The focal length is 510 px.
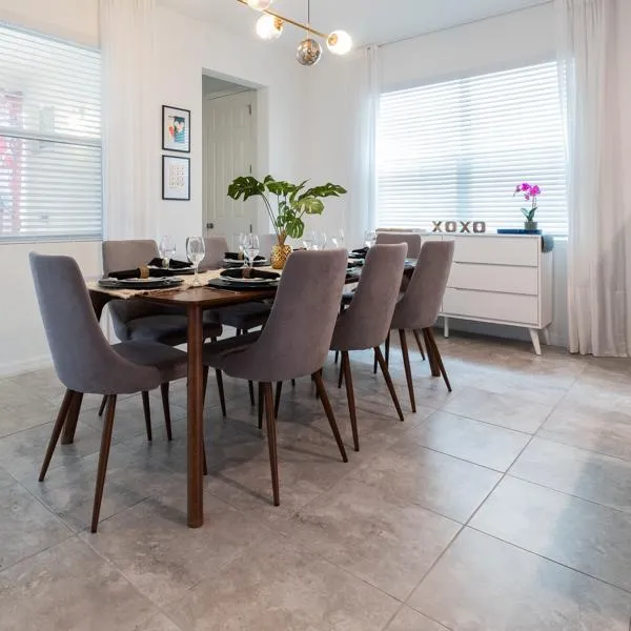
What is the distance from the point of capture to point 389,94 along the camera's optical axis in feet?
16.2

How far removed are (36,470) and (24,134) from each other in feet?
7.94

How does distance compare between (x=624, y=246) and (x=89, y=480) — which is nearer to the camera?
(x=89, y=480)

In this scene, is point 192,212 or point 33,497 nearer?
point 33,497

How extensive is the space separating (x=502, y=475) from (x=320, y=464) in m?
0.72

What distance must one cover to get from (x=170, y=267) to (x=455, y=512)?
1.62 m

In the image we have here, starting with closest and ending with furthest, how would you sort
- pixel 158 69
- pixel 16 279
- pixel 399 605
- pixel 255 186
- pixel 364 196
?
1. pixel 399 605
2. pixel 255 186
3. pixel 16 279
4. pixel 158 69
5. pixel 364 196

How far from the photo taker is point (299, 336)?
1.84 metres

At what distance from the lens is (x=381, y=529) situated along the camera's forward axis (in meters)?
1.67

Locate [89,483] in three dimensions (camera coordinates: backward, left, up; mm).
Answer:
(-1940, 853, -634)

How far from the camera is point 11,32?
3281 mm

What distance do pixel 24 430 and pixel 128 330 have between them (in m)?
0.66

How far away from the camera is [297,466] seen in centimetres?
210

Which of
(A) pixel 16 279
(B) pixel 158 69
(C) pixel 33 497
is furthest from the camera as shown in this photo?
(B) pixel 158 69

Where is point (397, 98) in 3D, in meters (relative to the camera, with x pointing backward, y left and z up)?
(-4.91, -0.78, 2.08)

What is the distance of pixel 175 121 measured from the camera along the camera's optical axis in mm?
4246

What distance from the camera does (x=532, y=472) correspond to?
205cm

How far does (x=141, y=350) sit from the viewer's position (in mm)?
2021

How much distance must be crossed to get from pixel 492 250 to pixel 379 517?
9.43 feet

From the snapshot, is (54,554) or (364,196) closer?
(54,554)

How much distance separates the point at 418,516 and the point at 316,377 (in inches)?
26.0

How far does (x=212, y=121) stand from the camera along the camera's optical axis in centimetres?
571

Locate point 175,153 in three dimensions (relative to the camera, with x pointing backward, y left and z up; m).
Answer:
(-4.28, 1.17, 1.36)
